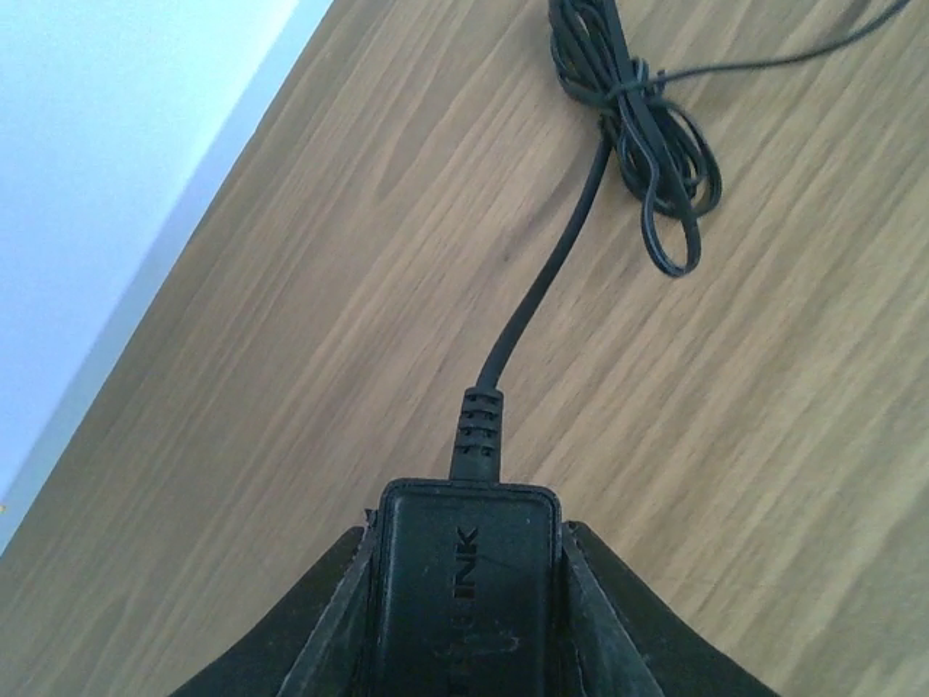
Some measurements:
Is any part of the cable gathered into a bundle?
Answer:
Yes, part of the cable is looped up and tied together near the top.
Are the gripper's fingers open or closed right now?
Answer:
Closed around a black device.
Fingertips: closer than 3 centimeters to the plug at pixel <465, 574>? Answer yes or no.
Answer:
Yes.
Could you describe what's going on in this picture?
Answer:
A black rectangular device with lettering on it sits between dark gripper fingers at the bottom of the view. A black cable runs from it to a tied-up coil on a wood-grain surface. A pale, bluish-white area fills the upper left corner.
